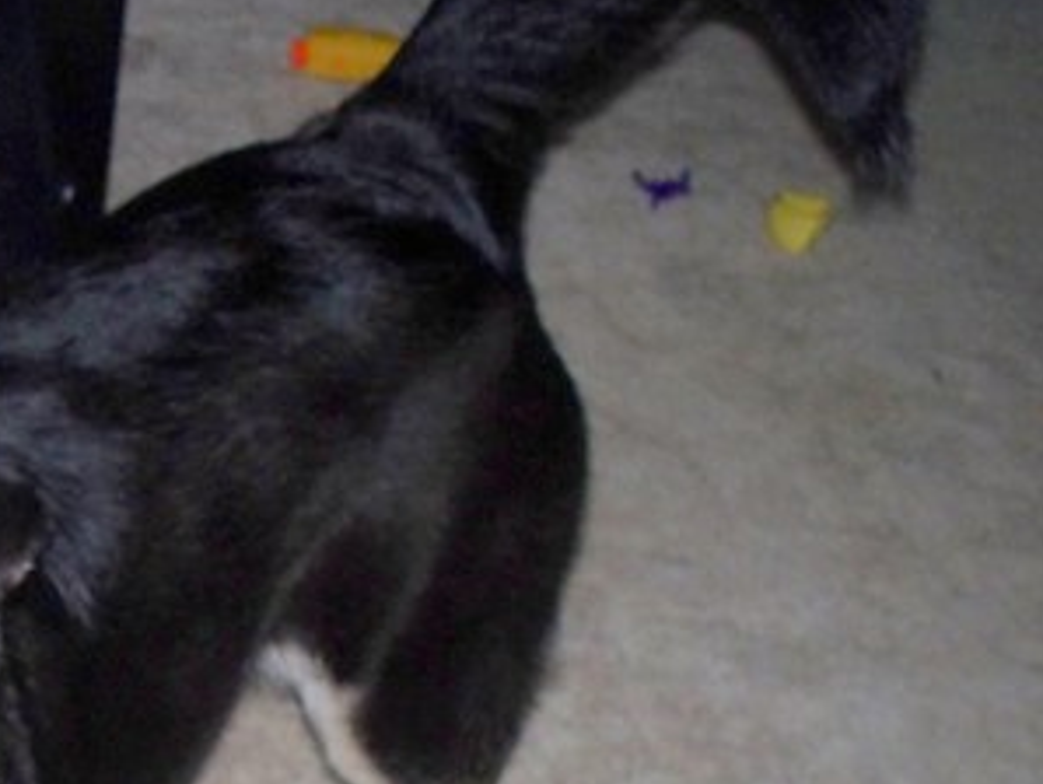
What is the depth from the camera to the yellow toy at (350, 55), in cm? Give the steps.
Edge pixels: (289, 45), (389, 60)
Actual size parallel to the image plane ~ 15.8 cm
Size in the image = sqrt((389 - 289)**2 + (60 - 45)**2) = 101 px
Focal length ~ 2380 px
Distance from the camera = focal length * actual size / size in the image = 2380 * 15.8 / 101 = 372.3 cm
